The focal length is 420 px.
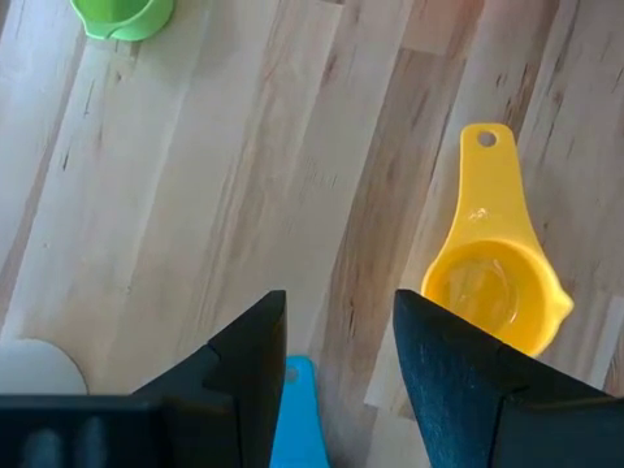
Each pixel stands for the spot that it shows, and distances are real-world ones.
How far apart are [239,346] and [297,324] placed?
21.0 centimetres

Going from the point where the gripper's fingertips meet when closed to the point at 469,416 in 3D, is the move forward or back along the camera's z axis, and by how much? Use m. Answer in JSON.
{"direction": "back", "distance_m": 0.041}

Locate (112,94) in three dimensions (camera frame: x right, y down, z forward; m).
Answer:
(-0.145, -0.102, 0.303)

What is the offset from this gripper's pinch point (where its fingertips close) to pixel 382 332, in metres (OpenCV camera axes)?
(0.037, 0.043, 0.162)

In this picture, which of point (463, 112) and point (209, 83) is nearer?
point (463, 112)

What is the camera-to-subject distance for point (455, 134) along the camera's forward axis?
0.270m

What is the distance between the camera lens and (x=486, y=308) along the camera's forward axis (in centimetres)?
26.0

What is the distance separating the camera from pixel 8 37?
0.316 m

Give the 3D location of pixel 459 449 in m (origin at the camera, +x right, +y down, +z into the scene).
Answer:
(0.025, 0.037, 0.072)

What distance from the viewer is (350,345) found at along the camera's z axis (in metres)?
0.274

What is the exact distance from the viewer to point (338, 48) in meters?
0.283

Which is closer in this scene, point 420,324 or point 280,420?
point 420,324

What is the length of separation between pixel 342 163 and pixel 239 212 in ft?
0.252

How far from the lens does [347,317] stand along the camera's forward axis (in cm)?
27.5

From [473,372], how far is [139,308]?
0.896 feet

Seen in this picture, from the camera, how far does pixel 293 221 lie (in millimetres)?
282

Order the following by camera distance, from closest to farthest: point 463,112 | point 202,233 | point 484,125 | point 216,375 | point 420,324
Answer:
point 216,375 → point 420,324 → point 484,125 → point 463,112 → point 202,233

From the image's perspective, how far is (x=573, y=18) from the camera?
0.263m

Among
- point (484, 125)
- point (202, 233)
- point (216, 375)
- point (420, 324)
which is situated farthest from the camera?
point (202, 233)

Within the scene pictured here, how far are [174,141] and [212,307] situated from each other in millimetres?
120

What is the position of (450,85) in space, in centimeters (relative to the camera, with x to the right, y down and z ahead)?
(8.9, -9.6, 27.2)

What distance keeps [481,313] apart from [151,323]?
221 mm

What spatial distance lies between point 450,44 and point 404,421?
24.4 centimetres

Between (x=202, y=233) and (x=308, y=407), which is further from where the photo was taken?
(x=202, y=233)

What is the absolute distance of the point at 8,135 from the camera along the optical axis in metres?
0.313

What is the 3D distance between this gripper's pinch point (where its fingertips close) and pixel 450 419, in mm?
40

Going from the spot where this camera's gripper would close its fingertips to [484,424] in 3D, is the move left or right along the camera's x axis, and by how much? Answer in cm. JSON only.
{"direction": "right", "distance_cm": 1.8}
